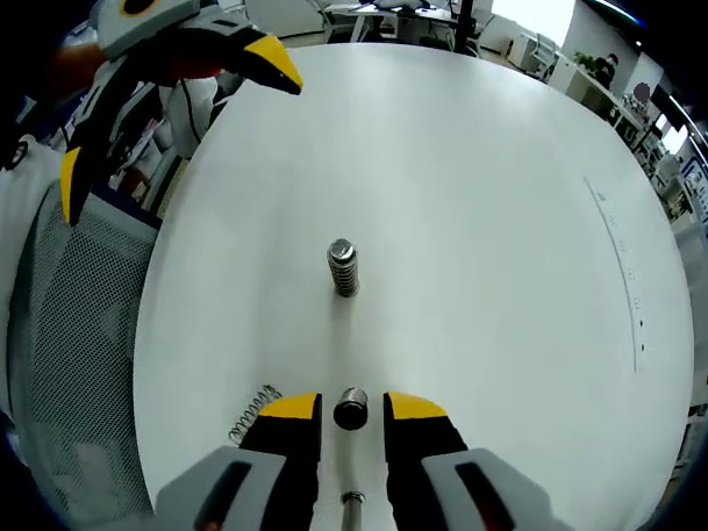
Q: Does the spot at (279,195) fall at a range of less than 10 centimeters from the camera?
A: No
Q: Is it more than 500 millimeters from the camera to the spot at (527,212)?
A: No
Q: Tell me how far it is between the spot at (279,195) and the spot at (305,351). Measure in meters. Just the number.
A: 0.138
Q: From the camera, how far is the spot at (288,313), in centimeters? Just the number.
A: 16.9
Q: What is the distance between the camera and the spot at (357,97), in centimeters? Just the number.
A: 28.1
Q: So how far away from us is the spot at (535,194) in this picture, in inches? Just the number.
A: 8.3
